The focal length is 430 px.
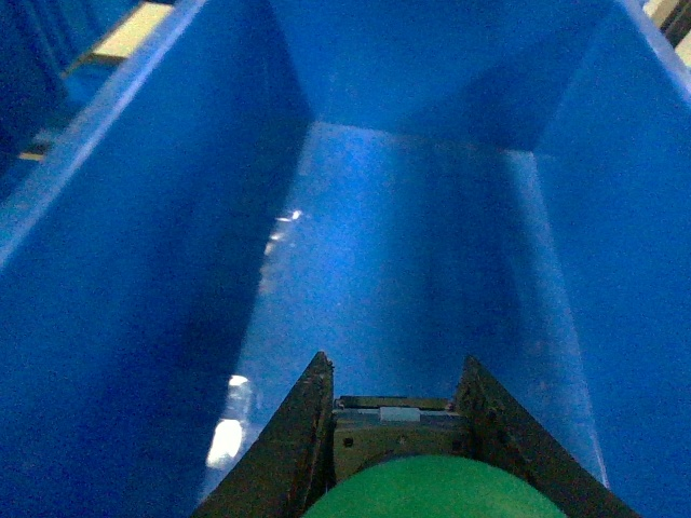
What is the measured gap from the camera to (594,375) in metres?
0.32

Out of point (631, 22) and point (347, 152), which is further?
point (347, 152)

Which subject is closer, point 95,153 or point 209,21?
point 95,153

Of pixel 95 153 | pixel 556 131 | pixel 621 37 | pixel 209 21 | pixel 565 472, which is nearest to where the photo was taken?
pixel 565 472

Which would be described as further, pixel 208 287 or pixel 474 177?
pixel 474 177

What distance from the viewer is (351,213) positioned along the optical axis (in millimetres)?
411

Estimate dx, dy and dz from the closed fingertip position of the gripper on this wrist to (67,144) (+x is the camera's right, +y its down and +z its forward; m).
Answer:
(-0.138, -0.079, 0.092)

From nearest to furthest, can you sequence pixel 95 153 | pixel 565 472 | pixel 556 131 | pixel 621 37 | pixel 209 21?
pixel 565 472 → pixel 95 153 → pixel 209 21 → pixel 621 37 → pixel 556 131

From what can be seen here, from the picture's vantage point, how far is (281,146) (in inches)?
17.95

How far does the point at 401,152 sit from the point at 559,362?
26.5 centimetres

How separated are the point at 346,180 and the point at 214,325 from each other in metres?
0.20

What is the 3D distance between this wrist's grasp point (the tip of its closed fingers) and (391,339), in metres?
0.24

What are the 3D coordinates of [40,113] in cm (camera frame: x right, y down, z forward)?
(-33.7, -16.7, 46.0)

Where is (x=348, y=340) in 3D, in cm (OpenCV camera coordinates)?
(-0.4, 5.5, 33.0)

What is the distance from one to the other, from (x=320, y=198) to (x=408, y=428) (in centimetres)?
35.0

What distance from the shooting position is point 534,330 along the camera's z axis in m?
0.35

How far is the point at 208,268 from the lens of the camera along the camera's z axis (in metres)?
0.36

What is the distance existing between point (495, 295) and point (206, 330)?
0.781ft

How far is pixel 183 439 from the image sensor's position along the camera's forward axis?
277mm

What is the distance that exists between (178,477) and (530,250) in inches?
13.37

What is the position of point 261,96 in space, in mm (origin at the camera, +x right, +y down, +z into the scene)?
(-94, -177, 442)

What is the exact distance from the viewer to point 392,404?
0.09m

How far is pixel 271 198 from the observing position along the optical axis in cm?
41.2

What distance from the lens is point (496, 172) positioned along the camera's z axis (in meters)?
0.47

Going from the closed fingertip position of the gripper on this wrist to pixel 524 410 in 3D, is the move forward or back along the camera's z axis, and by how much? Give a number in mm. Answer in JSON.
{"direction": "back", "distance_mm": 24}

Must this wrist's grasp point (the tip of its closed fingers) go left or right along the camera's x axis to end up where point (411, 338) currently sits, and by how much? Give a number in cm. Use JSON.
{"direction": "right", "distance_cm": 3.7}

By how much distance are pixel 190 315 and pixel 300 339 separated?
8.6 cm
